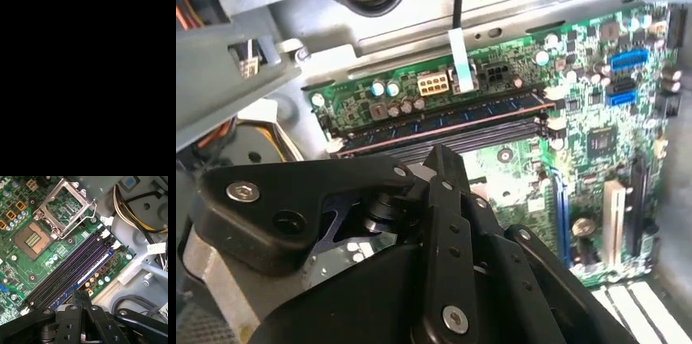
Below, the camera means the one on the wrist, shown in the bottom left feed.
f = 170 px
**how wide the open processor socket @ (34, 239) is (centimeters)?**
4.0 centimeters

